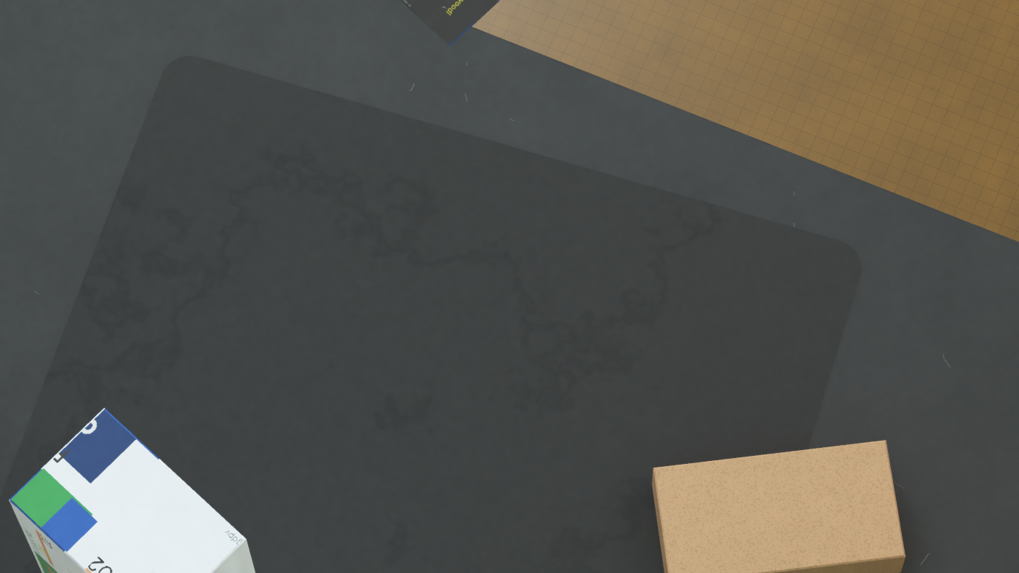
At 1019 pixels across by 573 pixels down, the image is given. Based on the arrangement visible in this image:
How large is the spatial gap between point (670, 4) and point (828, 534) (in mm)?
933

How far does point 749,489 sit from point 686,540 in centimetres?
4.1

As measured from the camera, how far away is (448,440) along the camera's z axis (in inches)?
74.11

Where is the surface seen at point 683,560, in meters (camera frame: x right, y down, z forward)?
(0.086, 0.135, 1.828)

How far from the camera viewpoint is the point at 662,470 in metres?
1.845

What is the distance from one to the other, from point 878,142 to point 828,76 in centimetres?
6.2

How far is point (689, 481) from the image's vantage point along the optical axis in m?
1.843

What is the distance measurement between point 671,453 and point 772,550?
0.082 m

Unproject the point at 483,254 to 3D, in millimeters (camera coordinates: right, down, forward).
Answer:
(-13, -17, 1919)

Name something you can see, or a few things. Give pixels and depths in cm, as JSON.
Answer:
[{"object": "box", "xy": [782, 513], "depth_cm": 183.6}]

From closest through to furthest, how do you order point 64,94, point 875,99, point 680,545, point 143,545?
1. point 143,545
2. point 680,545
3. point 64,94
4. point 875,99

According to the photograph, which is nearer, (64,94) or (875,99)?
(64,94)

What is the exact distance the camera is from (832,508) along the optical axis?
1837 millimetres

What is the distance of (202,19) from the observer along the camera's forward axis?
77.50 inches

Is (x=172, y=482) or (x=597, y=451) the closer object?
(x=172, y=482)

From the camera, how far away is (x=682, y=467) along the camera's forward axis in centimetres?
184.5

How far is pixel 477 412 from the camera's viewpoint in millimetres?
1888

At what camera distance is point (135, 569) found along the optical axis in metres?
1.690
